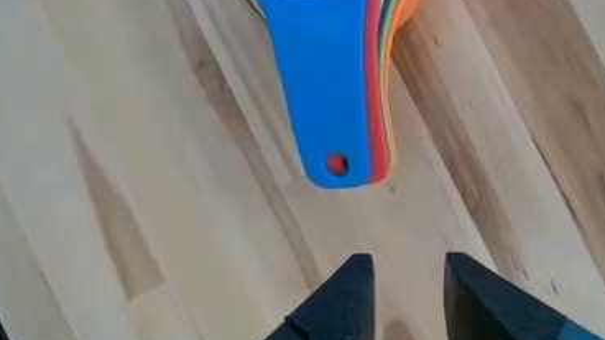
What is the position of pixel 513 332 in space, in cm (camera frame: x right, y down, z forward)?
(2.8, 2.2, 6.7)

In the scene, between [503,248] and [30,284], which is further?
[30,284]

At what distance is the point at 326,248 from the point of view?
29.5 centimetres

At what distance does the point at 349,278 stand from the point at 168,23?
0.262 m

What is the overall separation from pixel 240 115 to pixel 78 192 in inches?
4.82

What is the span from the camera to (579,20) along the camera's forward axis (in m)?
0.240

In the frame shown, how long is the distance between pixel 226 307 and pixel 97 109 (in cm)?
14.3

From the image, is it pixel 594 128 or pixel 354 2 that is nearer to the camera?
pixel 354 2

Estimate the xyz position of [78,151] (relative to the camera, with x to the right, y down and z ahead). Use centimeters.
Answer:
(-13.7, -1.1, 34.6)

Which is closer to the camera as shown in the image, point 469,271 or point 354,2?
point 469,271

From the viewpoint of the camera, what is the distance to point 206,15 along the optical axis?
0.308 meters

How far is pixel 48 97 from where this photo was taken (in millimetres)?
350

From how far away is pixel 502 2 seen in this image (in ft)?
0.826

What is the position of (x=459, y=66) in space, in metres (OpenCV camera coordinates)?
(0.079, -0.052, 0.262)

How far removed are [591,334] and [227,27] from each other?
0.270 meters

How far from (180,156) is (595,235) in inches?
9.08

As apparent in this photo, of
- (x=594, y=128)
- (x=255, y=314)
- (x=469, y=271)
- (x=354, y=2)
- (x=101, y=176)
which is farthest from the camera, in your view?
(x=101, y=176)

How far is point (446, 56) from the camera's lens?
26.3 cm

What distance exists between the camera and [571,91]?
0.800 feet

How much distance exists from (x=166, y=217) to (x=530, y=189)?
208 mm

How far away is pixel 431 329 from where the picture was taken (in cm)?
27.8

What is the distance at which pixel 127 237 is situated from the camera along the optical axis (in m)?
0.339

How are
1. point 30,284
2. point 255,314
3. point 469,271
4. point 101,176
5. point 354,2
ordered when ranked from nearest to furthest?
point 469,271 < point 354,2 < point 255,314 < point 101,176 < point 30,284
